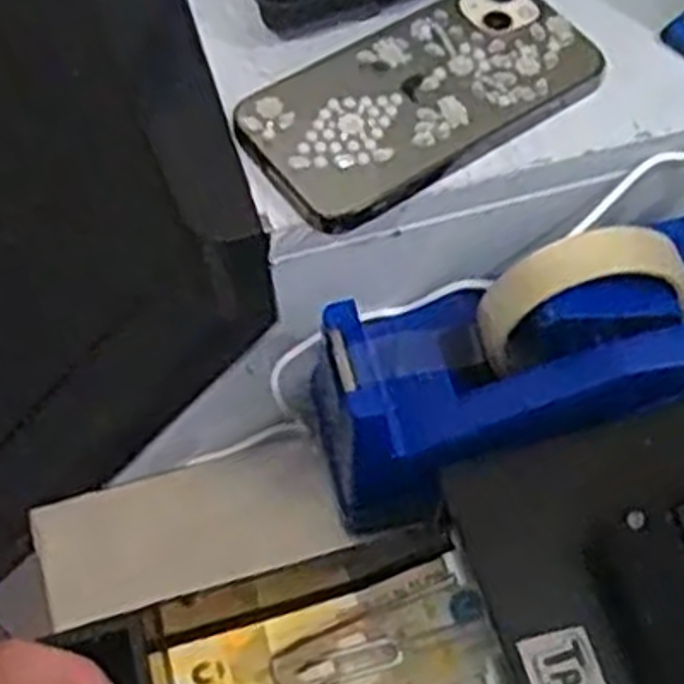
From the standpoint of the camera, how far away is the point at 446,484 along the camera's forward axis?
1.490ft

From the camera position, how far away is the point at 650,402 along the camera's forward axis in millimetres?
449

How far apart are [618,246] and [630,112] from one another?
0.060m

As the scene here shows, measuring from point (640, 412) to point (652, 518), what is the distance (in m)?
0.071

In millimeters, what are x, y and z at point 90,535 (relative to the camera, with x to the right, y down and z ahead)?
(-120, 93, 537)

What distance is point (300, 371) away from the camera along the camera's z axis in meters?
0.534

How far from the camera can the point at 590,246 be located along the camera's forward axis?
436 millimetres

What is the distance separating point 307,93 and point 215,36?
5.7 cm

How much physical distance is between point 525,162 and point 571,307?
0.062 m

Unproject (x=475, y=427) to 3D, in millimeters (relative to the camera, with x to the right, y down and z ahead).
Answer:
(56, 36, 462)

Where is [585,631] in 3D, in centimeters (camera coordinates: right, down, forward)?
(8.6, 10.2, 39.1)

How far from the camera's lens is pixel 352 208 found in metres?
0.428

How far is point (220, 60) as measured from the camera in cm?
47.7

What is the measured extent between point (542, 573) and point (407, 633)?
0.209ft

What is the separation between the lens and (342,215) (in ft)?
1.401

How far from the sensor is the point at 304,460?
0.567 m

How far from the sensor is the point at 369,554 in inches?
18.15

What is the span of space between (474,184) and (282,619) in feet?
0.637
